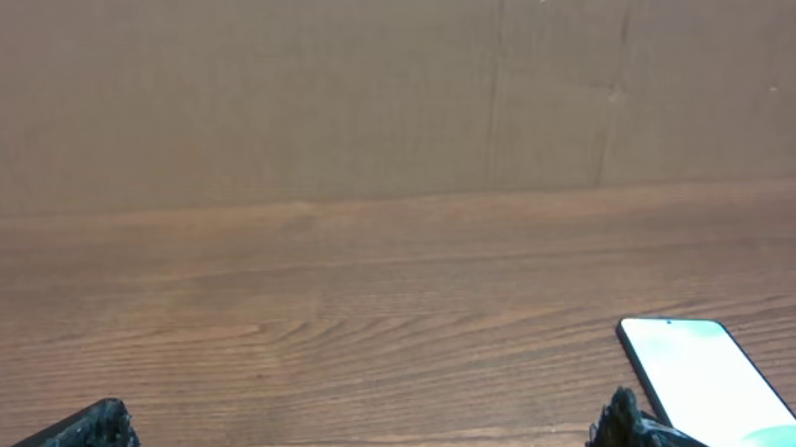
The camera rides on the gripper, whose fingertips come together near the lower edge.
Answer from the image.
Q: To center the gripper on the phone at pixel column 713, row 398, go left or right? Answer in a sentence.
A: Horizontally, the phone at pixel column 713, row 398 is offset from the gripper to the right.
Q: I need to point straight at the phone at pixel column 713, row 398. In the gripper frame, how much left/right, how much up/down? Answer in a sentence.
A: The in-plane displacement from the gripper axis to the phone at pixel column 713, row 398 amounts to 21.6 centimeters right and 14.4 centimeters down.
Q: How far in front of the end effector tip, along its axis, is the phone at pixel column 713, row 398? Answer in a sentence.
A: Along where the gripper points, the separation between its tips and the phone at pixel column 713, row 398 is 16.4 centimeters.
